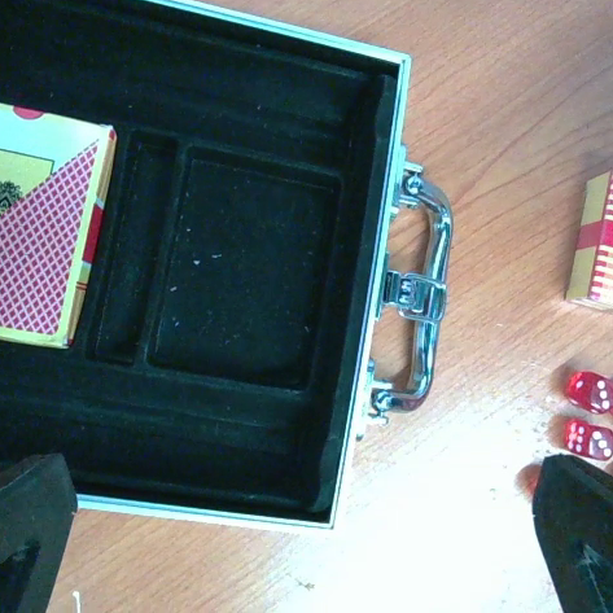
(1) To end up at the dice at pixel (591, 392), should the case at pixel (214, 392) be nudged left or right?
Solution: Right
(2) Which way across the photo must the red die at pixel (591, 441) be dragged so that it reaches the case at pixel (214, 392)? Answer right or left.
Solution: Left
(3) Does the gripper overshoot the red die with its fingertips when it advances 0.3 m in its pointing direction?
Solution: Yep
(4) So if the arm pushes the gripper 0.065 m forward, do the fingertips end up past the dice or not?
Solution: Nope
